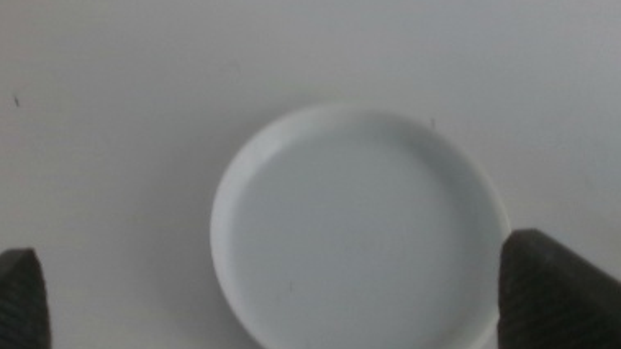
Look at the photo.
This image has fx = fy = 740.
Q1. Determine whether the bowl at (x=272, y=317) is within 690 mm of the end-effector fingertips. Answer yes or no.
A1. Yes

